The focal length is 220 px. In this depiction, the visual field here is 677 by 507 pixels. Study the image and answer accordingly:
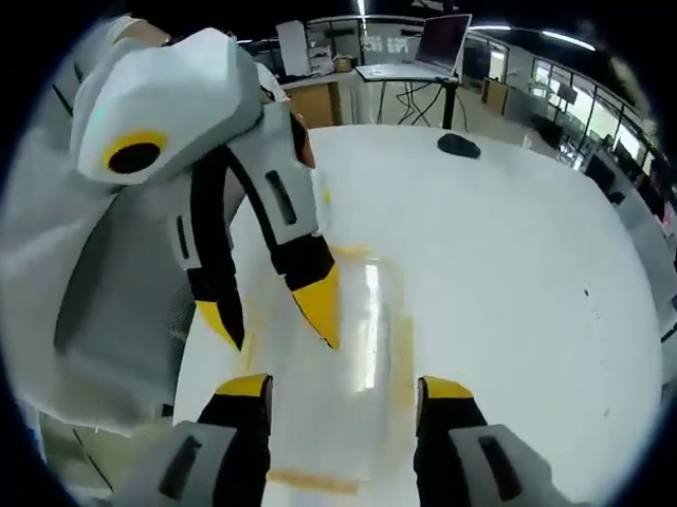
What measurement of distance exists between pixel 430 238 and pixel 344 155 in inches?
10.14

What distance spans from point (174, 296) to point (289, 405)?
0.225 meters

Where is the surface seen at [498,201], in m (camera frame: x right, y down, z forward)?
(0.282, -0.122, 0.308)

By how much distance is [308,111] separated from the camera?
58.36 inches

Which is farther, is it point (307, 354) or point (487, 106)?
point (487, 106)

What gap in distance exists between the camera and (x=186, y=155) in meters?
0.077

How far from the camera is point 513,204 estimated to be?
30.2 cm

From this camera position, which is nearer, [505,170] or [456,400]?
[456,400]

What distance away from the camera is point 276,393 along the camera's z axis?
0.626ft

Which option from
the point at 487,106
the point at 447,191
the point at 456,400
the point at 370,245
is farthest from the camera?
the point at 487,106

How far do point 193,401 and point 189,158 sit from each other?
0.251 m

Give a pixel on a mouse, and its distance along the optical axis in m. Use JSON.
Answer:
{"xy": [460, 146], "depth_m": 0.382}

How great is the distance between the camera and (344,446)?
0.516 feet

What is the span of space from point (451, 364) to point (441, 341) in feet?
0.089

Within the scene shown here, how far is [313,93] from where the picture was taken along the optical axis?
1.348 meters

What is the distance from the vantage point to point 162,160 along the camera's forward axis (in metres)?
0.069

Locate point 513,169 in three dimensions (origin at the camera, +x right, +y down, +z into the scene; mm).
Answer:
(410, -237, 365)

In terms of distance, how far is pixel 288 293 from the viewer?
0.252 metres
